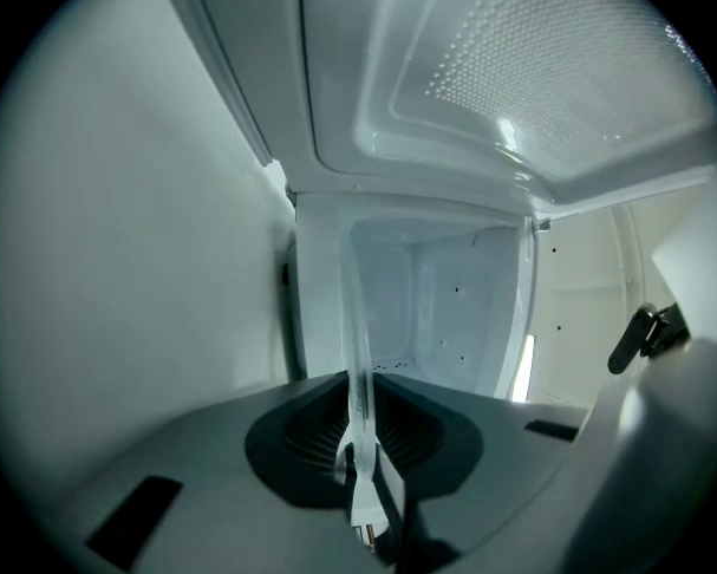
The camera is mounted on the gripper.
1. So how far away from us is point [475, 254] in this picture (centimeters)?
Roughly 20.0 centimeters
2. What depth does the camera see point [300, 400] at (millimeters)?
Roughly 69 millimeters
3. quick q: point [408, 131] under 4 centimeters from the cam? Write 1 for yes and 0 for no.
0
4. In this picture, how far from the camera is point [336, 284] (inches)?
Roughly 4.5 inches
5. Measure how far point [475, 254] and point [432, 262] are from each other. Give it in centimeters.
Roughly 12.1 centimeters
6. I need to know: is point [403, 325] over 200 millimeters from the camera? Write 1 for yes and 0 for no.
1
